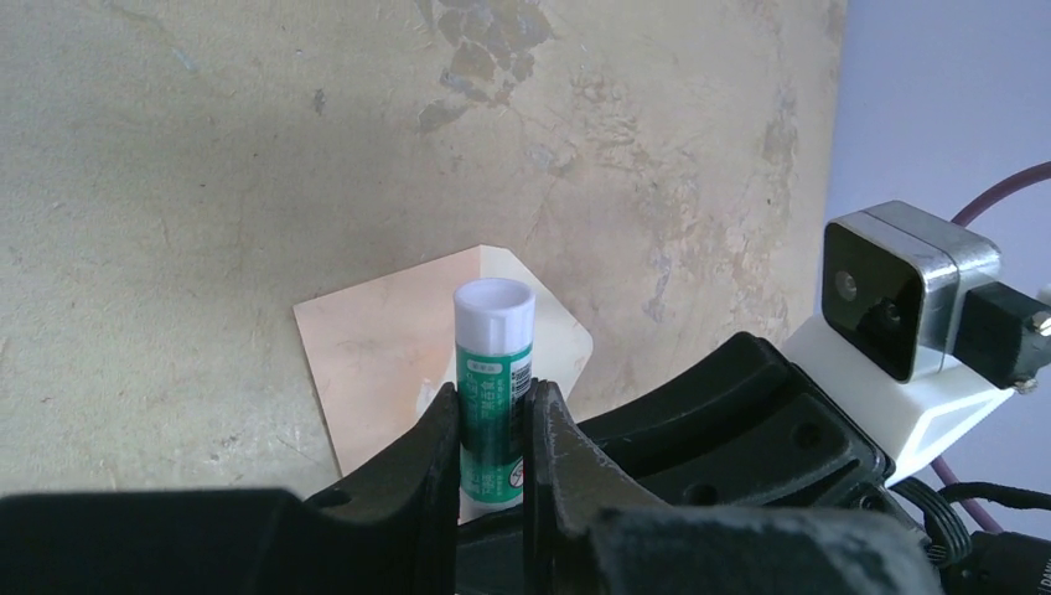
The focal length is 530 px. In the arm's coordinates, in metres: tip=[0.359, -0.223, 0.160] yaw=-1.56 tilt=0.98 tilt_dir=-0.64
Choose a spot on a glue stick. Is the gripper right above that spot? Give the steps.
Glue stick: pixel (493, 303)
Where the gripper would land: (312, 325)
Gap right in the picture ≈ -0.017 m (measured in the arm's xy plane; from this camera angle, the point appears right of the landing spot)
Gap up in the picture ≈ 0.026 m
Picture right, in the arm's axes = (cos(yaw), sin(yaw)) = (cos(-1.56), sin(-1.56)) = (0.011, -1.000)
Picture up, in the arm's axes = (-sin(yaw), cos(yaw)) = (1.000, 0.011)
Move = gap right · picture right + gap up · picture up = -0.017 · (0.011, -1.000) + 0.026 · (1.000, 0.011) = (0.026, 0.017) m
Goal = tip + move = (0.359, -0.223) + (0.026, 0.017) = (0.385, -0.206) m
Distance to move = √(0.026² + 0.017²) = 0.031 m
Lined up (within 0.02 m)? 0.031 ≥ 0.02, so no
